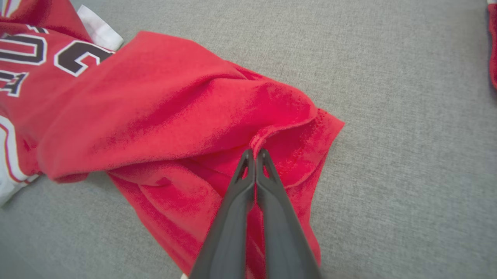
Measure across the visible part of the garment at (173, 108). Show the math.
True size ~ 11.1 cm
Opposite edges: (130, 203), (202, 47)
Size in the image = sqrt((202 - 130)**2 + (203 - 47)**2) = 172 px
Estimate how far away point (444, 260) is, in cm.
10.0
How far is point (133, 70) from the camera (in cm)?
10.7
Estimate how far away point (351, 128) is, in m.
0.14
